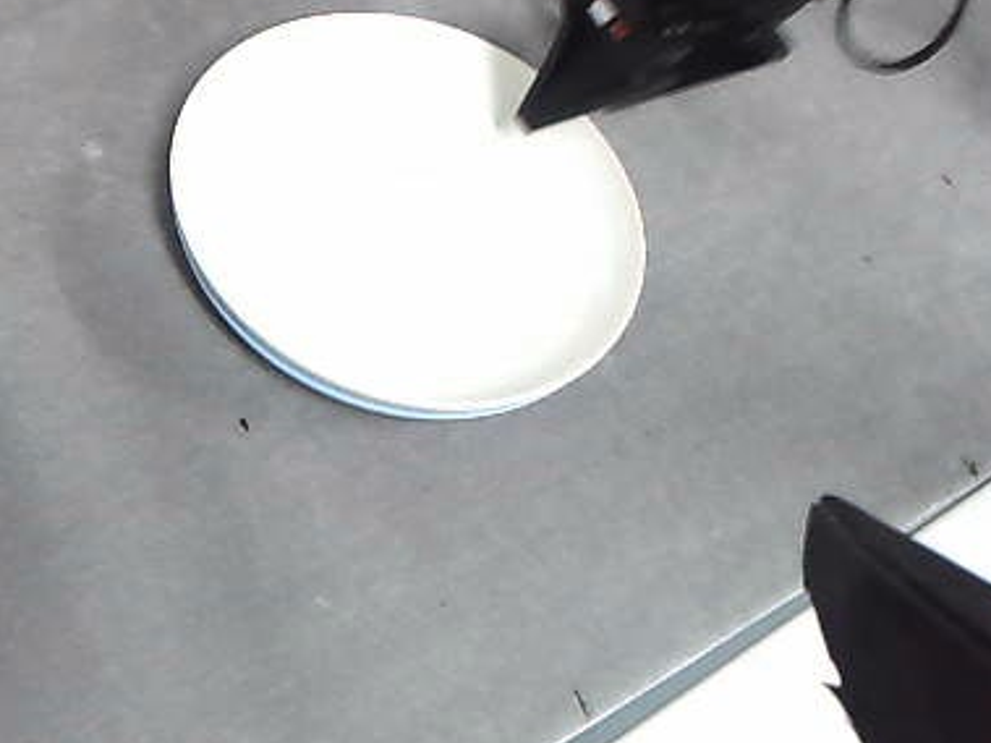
What's the z-distance of the white plate at pixel (424,257) from the camera? (in cm) Digits only. 50.1
From this photo, how wide is the white plate at pixel (424,257)? (in cm) Digits only. 20.3
